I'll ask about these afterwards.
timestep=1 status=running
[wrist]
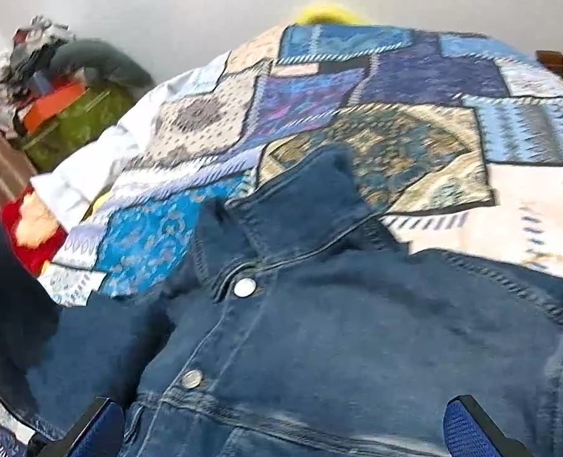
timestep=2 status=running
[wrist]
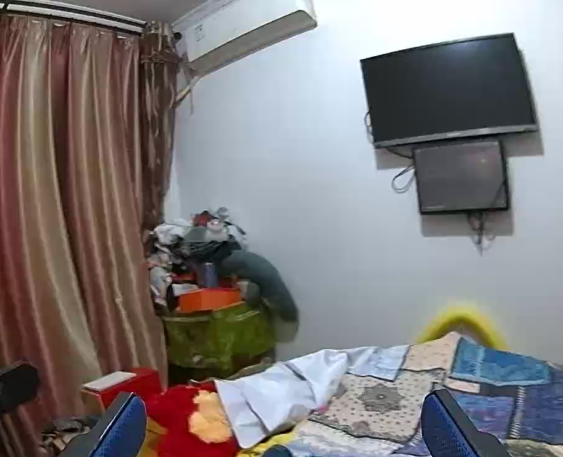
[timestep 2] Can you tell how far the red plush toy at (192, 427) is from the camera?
Approximately 71.0 cm.
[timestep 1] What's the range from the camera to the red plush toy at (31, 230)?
Maybe 62.7 cm.
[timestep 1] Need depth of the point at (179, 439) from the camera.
Looks like 22.4 cm.
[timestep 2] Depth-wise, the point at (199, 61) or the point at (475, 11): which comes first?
The point at (475, 11), by the look of it.
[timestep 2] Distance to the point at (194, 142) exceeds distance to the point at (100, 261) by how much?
Approximately 52.7 cm.
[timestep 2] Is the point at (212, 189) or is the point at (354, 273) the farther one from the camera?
It would be the point at (212, 189).
